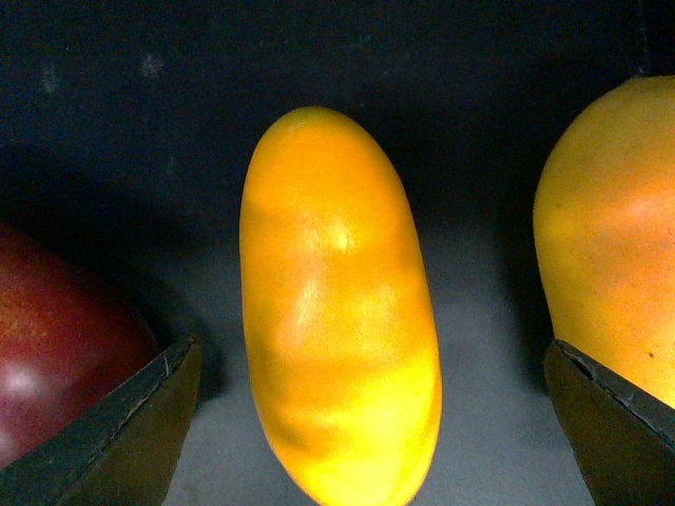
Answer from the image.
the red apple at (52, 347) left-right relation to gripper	left
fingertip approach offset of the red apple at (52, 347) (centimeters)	0.6
